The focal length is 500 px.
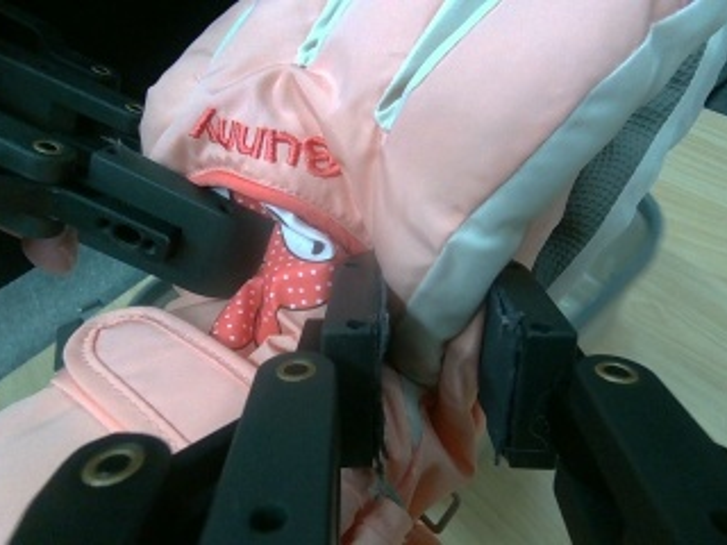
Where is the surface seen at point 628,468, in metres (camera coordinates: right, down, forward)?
(0.028, 0.021, 0.051)

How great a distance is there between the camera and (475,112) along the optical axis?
76 mm

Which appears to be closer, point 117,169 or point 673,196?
point 117,169

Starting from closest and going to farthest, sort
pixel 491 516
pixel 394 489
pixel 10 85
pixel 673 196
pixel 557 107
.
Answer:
1. pixel 557 107
2. pixel 394 489
3. pixel 10 85
4. pixel 491 516
5. pixel 673 196

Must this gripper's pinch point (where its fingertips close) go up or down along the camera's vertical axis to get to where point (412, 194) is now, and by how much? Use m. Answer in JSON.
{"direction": "up", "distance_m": 0.020}

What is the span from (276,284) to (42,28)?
11.6 cm

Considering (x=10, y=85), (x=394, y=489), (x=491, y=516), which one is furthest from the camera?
(x=491, y=516)

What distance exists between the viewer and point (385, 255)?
9.1cm

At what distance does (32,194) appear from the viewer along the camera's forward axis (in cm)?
9.5

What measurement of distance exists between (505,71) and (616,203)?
51mm

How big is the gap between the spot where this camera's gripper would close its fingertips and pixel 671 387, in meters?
0.238

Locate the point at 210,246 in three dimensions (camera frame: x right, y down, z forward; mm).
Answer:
(-30, -5, 99)

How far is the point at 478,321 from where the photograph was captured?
3.59 inches

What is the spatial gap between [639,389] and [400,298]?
42 millimetres

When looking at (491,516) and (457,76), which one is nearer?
(457,76)

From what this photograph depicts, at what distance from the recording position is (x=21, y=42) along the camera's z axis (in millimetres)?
139

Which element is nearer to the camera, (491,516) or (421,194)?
(421,194)

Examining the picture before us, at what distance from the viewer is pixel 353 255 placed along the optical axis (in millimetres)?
94

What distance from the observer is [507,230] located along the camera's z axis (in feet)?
0.270

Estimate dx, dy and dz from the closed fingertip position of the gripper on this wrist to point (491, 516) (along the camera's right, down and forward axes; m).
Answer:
(0.056, 0.124, 0.148)

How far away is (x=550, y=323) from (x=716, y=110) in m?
1.470

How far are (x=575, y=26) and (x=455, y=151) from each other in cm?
2.5

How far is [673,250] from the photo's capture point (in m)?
0.325

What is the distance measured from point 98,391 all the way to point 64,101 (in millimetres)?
86

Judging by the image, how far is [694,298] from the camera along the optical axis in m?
0.302

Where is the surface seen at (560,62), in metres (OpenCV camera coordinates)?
(0.029, -0.031, 0.071)

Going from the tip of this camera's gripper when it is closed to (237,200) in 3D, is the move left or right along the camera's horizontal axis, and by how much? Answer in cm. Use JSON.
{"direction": "left", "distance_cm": 3.7}
